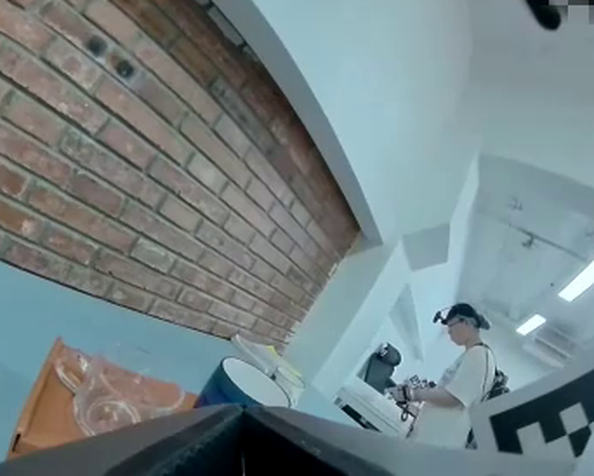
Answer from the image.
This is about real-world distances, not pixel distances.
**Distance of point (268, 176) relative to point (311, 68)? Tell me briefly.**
approx 29.9 centimetres

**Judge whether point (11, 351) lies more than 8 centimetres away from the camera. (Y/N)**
Y

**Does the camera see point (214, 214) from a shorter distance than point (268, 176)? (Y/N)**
Y

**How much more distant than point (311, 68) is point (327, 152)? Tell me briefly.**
About 22.1 centimetres further away.

